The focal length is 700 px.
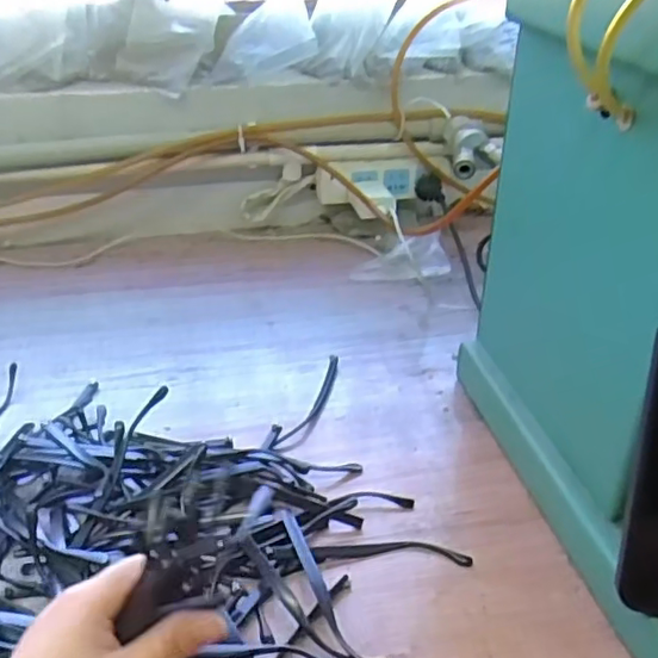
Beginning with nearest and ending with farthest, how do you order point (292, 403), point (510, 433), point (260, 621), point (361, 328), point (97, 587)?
point (97, 587) → point (260, 621) → point (510, 433) → point (292, 403) → point (361, 328)

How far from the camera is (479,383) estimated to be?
598 millimetres

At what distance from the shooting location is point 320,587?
43.3 cm

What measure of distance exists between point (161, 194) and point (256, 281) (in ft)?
0.55

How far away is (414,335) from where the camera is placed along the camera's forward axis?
0.70 meters

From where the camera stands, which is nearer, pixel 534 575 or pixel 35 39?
pixel 534 575

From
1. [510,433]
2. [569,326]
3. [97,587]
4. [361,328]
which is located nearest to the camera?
[97,587]

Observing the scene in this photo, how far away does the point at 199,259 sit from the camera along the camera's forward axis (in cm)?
85.2

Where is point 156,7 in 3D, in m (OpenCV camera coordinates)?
(-0.204, -0.381, 0.828)

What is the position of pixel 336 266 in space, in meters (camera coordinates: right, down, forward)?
(0.009, -0.075, 0.836)

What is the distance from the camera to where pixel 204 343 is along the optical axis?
2.277ft

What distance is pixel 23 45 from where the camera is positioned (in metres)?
0.79

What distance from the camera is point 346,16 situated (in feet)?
2.78

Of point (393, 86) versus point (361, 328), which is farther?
point (393, 86)

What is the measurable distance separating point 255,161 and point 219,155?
0.04m

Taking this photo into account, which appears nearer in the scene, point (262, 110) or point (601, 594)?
point (601, 594)

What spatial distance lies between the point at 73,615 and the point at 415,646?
0.21 metres

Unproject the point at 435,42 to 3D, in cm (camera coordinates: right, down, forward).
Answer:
(12.9, -34.8, 84.6)

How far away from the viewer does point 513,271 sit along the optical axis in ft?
1.81

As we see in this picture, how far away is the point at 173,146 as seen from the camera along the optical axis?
0.82 metres

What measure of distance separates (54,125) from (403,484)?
1.922 feet

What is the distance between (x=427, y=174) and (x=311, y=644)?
62.8 centimetres

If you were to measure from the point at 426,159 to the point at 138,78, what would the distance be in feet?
1.18
